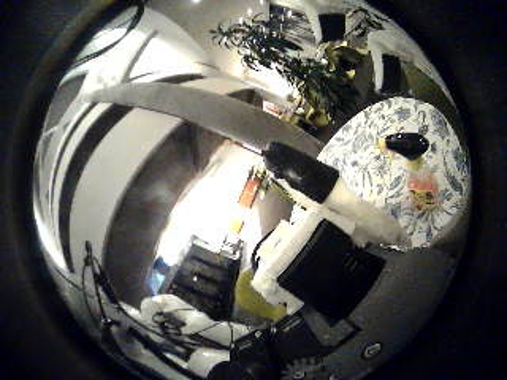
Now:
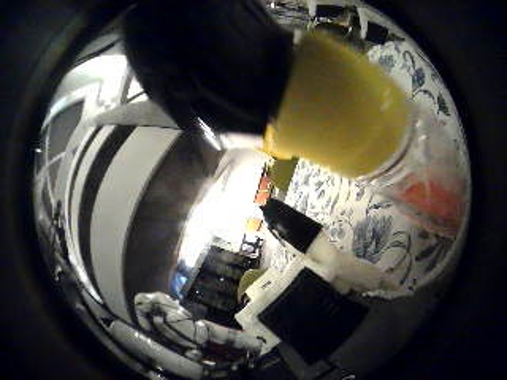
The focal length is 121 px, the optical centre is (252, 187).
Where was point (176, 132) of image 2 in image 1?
[175, 119]
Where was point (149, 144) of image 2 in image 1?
[145, 128]
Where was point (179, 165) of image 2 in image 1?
[173, 155]
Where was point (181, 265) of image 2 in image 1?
[158, 263]
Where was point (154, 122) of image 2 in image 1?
[155, 106]
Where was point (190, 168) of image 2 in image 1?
[182, 160]
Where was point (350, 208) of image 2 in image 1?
[372, 199]
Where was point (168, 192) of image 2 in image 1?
[157, 182]
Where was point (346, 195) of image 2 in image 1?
[367, 191]
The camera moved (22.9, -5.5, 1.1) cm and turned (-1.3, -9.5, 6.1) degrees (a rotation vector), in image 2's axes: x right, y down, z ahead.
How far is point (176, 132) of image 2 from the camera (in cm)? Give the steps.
Match in image 1: (175, 119)
Lens distortion: too large to triangulate
Estimated depth: about 170.5 cm
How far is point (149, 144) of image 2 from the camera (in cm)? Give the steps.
Match in image 1: (145, 128)
Lens distortion: too large to triangulate
Estimated depth: about 153.0 cm
